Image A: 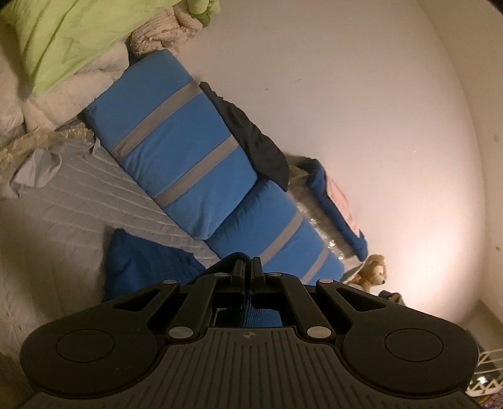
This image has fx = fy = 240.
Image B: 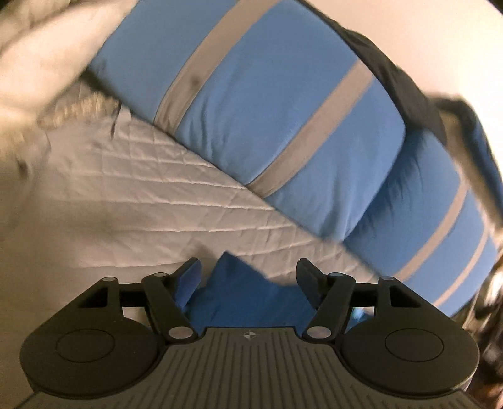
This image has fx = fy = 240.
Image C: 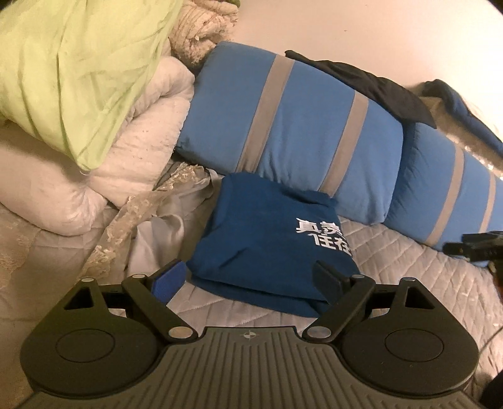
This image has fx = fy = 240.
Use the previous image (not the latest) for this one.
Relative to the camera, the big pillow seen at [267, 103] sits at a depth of 308 millimeters.
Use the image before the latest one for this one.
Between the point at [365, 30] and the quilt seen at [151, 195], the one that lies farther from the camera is the point at [365, 30].
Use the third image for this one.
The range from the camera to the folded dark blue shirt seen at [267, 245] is 295 millimeters.
